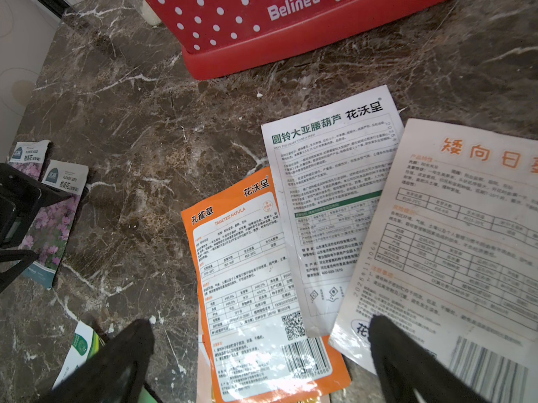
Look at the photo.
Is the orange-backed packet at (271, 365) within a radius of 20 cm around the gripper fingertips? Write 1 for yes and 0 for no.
1

